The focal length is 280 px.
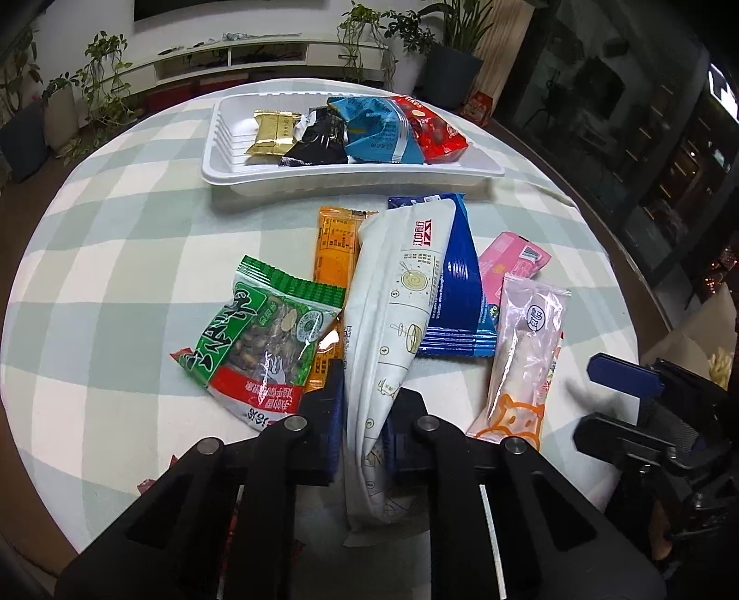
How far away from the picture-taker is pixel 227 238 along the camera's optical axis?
0.548ft

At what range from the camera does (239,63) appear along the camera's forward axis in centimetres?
123.7

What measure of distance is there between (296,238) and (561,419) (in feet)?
0.70

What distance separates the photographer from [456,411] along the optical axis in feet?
0.44

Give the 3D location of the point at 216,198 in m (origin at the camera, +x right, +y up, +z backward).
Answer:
(-0.107, 0.071, -0.186)

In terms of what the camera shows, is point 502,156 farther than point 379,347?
Yes

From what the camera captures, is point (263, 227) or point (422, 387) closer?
point (422, 387)

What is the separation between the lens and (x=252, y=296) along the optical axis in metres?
0.13

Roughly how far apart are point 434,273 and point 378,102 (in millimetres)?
199

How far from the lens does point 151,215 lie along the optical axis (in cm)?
16.6

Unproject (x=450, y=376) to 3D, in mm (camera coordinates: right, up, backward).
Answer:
(49, -46, -145)

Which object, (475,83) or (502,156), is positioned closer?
(502,156)

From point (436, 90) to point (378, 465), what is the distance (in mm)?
2329

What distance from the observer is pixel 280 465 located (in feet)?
0.20

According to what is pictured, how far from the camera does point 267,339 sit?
12.3cm

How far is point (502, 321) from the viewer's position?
0.15 meters

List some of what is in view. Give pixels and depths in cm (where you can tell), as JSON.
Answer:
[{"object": "long white snack bag", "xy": [397, 296], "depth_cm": 10.7}, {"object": "orange bar", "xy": [333, 259], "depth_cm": 16.7}, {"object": "green nut pack", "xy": [263, 337], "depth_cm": 12.3}, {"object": "clear bear-print pack", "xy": [527, 360]}, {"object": "white tray", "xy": [351, 178], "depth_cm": 19.3}, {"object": "green-and-white checked cloth", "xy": [116, 259], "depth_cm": 13.9}]

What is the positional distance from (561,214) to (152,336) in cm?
43.2
